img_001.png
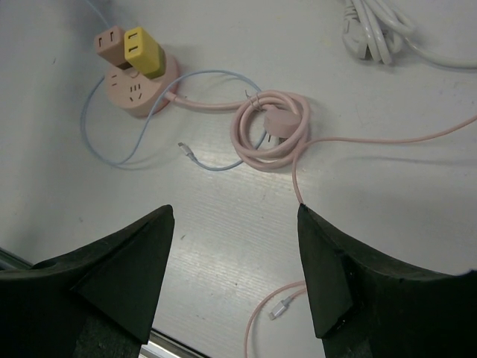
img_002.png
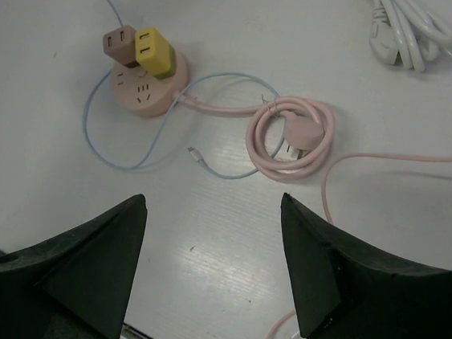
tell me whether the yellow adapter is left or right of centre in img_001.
left
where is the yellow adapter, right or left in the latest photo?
left
